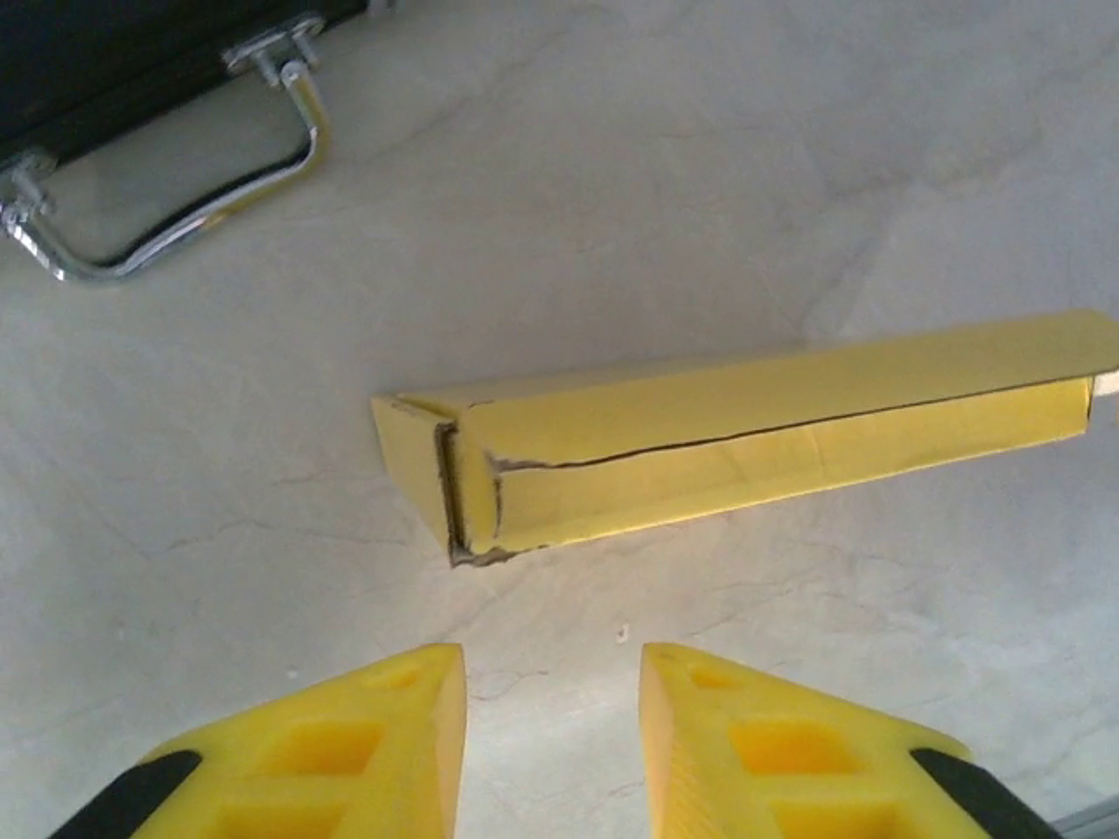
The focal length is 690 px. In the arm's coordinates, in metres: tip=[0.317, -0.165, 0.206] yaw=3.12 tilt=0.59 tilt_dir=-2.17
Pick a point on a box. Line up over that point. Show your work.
Box: at (511, 467)
Going straight down, the gripper lands at: (386, 527)
Gap right in the image ~ 0.003 m
Gap up in the image ~ 0.028 m
Image right, in the arm's axes = (cos(yaw), sin(yaw)) = (cos(3.12), sin(3.12)) = (-1.000, 0.022)
Image up, in the arm's axes = (-sin(yaw), cos(yaw)) = (-0.022, -1.000)
Move = gap right * image right + gap up * image up = 0.003 * (-1.000, 0.022) + 0.028 * (-0.022, -1.000) = (-0.004, -0.028) m
Goal = tip + move = (0.317, -0.165) + (-0.004, -0.028) = (0.313, -0.193) m
Length of the move = sqrt((-0.004)**2 + (-0.028)**2) = 0.028 m
Lined up before the move (within 0.02 m)? 0.028 >= 0.02, so no
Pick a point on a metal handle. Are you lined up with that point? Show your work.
Metal handle: at (28, 217)
Going straight down, the gripper lands at: (386, 527)
Gap right in the image ~ -0.110 m
Gap up in the image ~ 0.102 m
Image right, in the arm's axes = (cos(yaw), sin(yaw)) = (cos(3.12), sin(3.12)) = (-1.000, 0.022)
Image up, in the arm's axes = (-sin(yaw), cos(yaw)) = (-0.022, -1.000)
Move = gap right * image right + gap up * image up = -0.110 * (-1.000, 0.022) + 0.102 * (-0.022, -1.000) = (0.108, -0.104) m
Goal = tip + move = (0.317, -0.165) + (0.108, -0.104) = (0.425, -0.269) m
Length of the move = sqrt(0.108**2 + (-0.104)**2) = 0.150 m
Lined up (within 0.02 m)? 0.150 >= 0.02, so no
